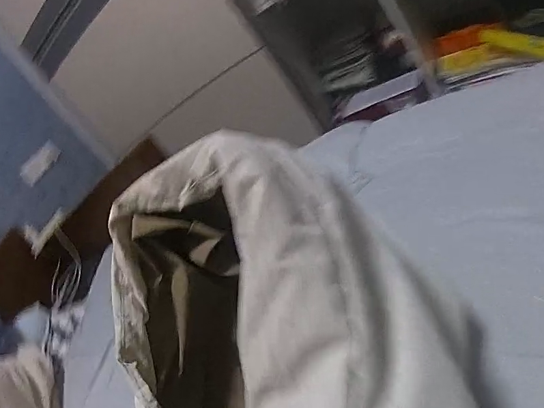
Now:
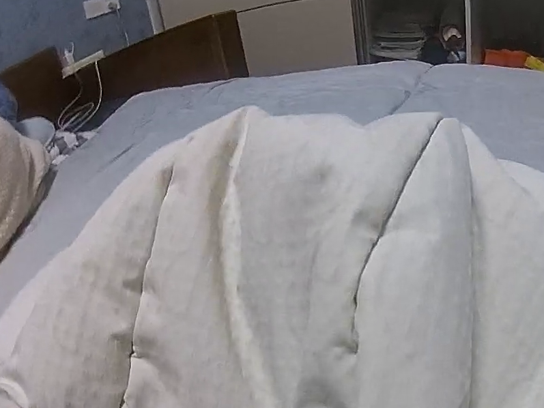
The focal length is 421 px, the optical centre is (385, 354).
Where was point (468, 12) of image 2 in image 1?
[395, 11]
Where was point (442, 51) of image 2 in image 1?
[390, 60]
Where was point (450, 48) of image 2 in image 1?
[397, 53]
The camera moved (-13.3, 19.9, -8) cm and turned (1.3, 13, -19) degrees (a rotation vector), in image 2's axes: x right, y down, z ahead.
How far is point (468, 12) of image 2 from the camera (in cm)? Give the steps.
Match in image 1: (395, 11)
Lens distortion: too large to triangulate
Depth by eye ≈ 99.6 cm
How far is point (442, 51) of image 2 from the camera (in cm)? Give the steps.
Match in image 1: (390, 60)
Lens distortion: too large to triangulate
Depth by eye ≈ 128.6 cm
